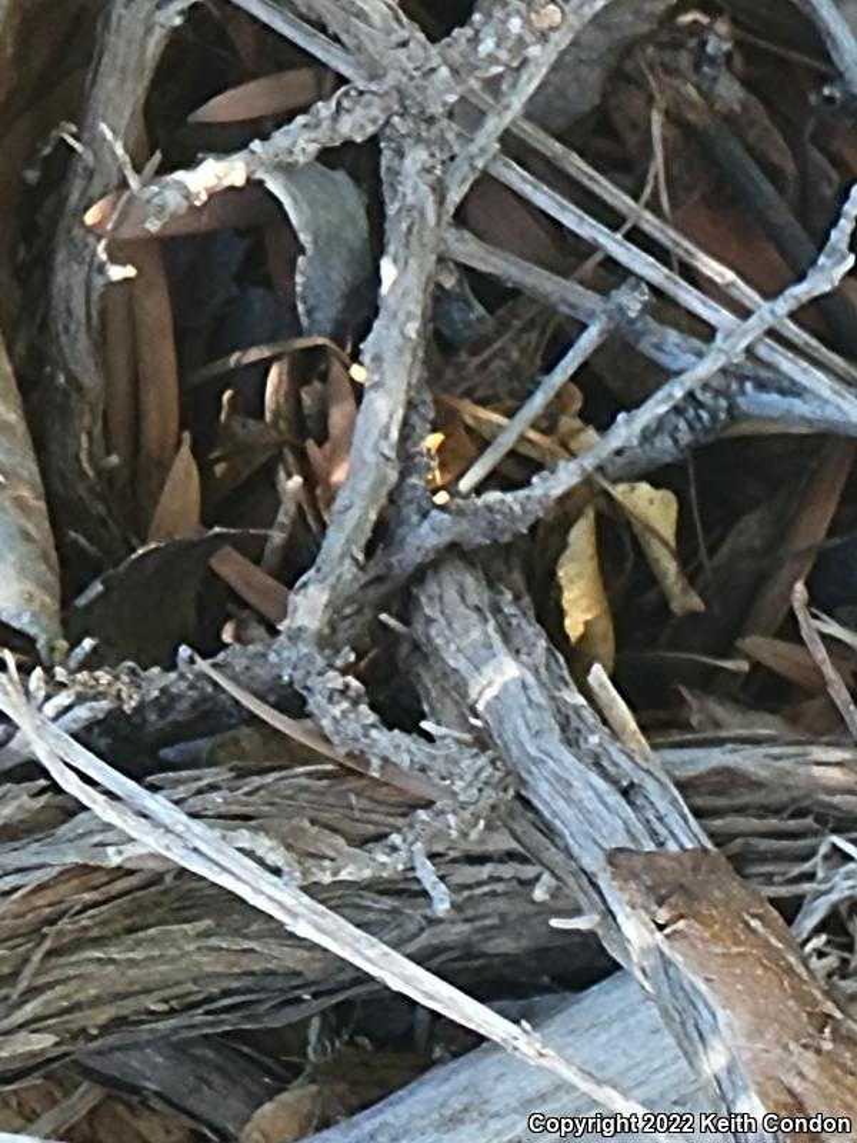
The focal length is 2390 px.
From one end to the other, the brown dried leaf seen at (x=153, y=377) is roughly 6.6 cm.
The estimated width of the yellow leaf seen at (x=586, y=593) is 1.0 cm.
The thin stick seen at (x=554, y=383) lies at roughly 51.8 cm from the camera.
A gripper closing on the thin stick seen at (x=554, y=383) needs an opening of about 0.5 cm.
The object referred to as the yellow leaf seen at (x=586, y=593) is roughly 3.4 cm long.
